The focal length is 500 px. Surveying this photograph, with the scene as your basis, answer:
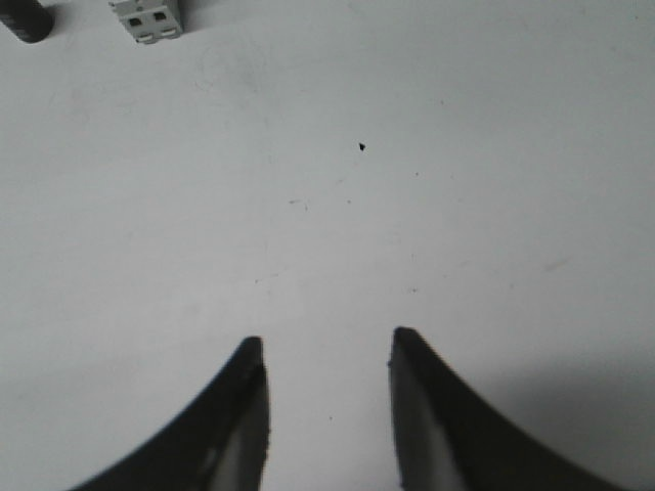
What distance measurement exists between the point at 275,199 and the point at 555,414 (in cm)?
20.3

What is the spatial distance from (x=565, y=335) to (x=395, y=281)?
0.10 m

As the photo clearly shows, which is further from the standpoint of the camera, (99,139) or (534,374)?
(99,139)

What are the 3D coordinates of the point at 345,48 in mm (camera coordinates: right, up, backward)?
(15, 131, -357)

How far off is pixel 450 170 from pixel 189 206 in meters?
0.17

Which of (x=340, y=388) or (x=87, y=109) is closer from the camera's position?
(x=340, y=388)

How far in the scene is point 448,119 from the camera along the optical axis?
33.2cm

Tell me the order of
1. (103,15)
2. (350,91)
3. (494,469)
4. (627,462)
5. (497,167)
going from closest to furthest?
1. (494,469)
2. (627,462)
3. (497,167)
4. (350,91)
5. (103,15)

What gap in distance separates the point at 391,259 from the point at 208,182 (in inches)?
5.18

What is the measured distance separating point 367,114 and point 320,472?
0.728ft

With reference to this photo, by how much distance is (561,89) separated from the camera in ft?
1.08

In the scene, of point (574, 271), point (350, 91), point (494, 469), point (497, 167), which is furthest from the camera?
point (350, 91)

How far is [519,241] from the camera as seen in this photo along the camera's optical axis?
0.991 ft

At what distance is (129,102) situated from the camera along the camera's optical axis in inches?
14.28

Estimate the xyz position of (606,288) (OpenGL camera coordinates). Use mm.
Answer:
(160, -31, -289)

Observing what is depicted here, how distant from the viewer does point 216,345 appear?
302mm

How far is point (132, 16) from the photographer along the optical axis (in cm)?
35.0

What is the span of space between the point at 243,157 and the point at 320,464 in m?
0.20

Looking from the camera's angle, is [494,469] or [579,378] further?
[579,378]

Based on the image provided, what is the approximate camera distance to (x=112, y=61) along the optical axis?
1.231 ft

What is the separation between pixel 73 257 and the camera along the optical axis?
331mm

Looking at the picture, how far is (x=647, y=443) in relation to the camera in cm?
26.2

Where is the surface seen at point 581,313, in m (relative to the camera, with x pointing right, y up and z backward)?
(0.145, -0.045, -0.286)
